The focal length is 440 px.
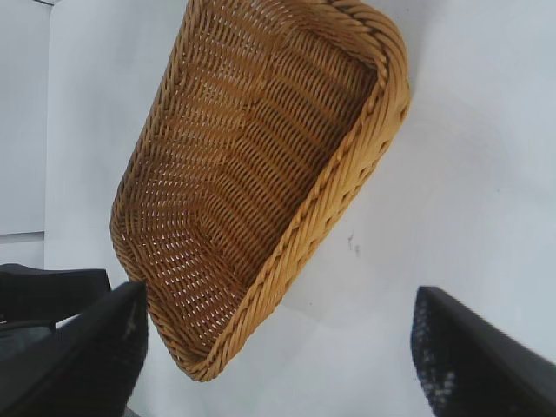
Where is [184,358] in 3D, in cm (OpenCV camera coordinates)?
(-7.5, 11.1, 31.9)

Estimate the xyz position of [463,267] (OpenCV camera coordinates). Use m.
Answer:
(0.110, 0.039, 0.277)

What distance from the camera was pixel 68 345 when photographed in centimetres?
8.2

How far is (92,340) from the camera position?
0.282ft

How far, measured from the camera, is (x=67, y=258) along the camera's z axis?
612 millimetres

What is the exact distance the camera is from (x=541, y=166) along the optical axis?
0.254 metres

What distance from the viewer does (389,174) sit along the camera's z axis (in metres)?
0.307

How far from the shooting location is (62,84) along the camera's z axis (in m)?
0.618

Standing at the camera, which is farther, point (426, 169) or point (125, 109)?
point (125, 109)

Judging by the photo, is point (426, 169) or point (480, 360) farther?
point (426, 169)

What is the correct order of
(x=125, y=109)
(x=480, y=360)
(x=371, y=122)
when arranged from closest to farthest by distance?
(x=480, y=360), (x=371, y=122), (x=125, y=109)

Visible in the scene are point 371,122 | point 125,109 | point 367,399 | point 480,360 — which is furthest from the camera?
point 125,109

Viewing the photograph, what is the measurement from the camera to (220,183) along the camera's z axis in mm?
406

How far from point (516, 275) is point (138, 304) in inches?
8.96

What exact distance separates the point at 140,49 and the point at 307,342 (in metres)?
0.367

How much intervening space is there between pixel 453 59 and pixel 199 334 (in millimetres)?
267

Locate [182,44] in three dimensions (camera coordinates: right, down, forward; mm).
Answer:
(-78, -119, 324)

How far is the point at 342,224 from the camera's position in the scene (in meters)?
0.331

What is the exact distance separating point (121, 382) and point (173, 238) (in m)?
0.311

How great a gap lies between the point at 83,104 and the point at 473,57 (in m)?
0.492

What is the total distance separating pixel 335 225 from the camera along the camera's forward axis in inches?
13.17

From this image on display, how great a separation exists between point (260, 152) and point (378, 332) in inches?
6.82

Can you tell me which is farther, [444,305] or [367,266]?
[367,266]
